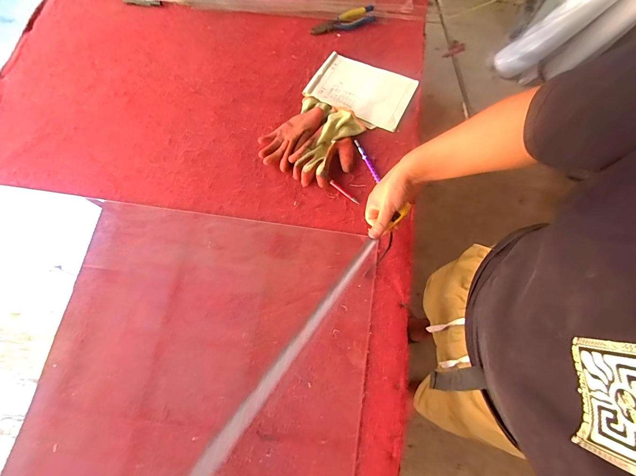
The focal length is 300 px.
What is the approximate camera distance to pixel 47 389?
621 mm

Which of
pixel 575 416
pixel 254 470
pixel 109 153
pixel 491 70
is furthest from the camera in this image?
pixel 491 70

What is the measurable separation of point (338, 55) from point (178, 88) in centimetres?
46.7

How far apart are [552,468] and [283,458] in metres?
0.454

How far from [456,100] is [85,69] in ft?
6.148

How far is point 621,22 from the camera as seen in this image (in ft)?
5.495

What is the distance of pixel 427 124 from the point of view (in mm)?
1936

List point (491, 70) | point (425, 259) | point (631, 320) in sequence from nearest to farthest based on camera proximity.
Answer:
1. point (631, 320)
2. point (425, 259)
3. point (491, 70)

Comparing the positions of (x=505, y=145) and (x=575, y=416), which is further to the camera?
(x=505, y=145)

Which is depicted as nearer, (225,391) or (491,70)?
(225,391)

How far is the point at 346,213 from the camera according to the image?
71.3 centimetres

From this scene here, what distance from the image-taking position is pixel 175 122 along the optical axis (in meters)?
0.828

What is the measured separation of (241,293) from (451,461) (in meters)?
1.257

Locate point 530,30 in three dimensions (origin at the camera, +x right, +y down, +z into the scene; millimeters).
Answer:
(1191, -1162, 1699)

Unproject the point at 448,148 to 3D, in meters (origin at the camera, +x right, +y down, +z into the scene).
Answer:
(0.210, -0.144, 0.489)

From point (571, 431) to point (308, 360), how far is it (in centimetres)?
44.1

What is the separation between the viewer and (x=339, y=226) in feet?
2.316

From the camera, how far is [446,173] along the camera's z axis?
51.6 cm

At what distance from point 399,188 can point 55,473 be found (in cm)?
83.9

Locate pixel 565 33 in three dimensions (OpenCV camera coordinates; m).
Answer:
(1.399, -1.158, 1.716)

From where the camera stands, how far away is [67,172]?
0.782m

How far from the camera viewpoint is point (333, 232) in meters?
0.701

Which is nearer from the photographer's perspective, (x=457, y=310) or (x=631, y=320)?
(x=631, y=320)
